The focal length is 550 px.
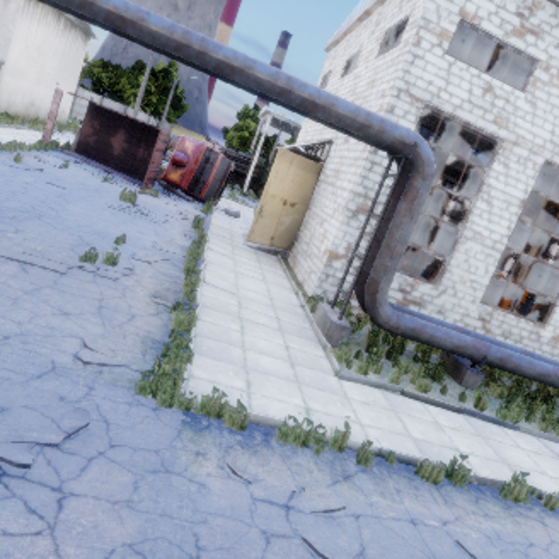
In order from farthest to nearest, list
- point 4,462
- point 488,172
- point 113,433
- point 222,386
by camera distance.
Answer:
point 488,172 → point 222,386 → point 113,433 → point 4,462

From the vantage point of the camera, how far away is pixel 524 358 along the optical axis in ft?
45.7

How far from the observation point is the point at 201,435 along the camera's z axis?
6.97 meters

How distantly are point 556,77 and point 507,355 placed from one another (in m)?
9.20

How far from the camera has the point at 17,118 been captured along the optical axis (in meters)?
37.4

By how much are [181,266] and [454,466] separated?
974cm

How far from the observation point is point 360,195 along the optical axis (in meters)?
16.9

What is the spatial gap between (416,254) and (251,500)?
27772mm

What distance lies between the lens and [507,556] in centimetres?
655

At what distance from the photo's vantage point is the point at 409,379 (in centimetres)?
1247

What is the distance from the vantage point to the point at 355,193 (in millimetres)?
16893

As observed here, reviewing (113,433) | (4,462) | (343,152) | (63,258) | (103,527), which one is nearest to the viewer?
(103,527)

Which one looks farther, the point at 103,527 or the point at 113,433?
the point at 113,433

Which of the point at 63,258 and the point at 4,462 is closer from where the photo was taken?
the point at 4,462

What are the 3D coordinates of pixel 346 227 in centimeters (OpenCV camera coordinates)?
(219, -161, 1711)

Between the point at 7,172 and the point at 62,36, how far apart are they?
27942mm

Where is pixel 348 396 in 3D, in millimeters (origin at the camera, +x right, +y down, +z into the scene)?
(1347, 2231, 10191)

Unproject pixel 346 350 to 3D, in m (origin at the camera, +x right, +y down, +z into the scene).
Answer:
(1.61, 1.66, 12.55)

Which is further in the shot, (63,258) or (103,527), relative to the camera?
(63,258)

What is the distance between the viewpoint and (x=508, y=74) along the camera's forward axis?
83.8 feet

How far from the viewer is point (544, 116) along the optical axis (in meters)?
16.9

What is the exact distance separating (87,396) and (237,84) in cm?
836

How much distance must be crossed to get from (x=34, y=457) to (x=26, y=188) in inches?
575
